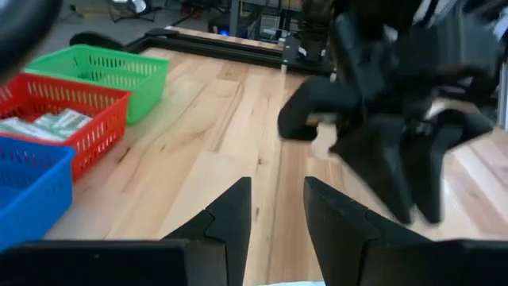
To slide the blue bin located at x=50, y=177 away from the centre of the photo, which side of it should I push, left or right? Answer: Right
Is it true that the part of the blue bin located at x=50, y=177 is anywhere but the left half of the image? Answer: No
